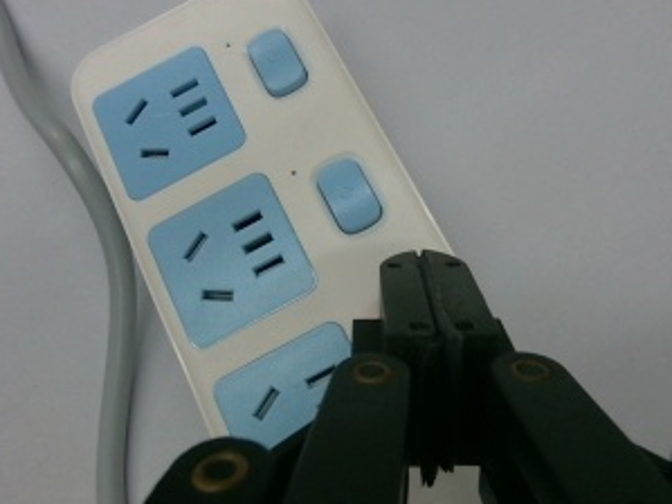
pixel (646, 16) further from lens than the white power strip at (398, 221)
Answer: yep
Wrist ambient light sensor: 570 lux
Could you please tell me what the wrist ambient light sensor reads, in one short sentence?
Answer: The wrist ambient light sensor reads 570 lux.
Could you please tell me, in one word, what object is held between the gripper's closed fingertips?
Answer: Nothing
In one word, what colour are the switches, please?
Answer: Blue
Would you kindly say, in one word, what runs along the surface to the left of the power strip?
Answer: Cable
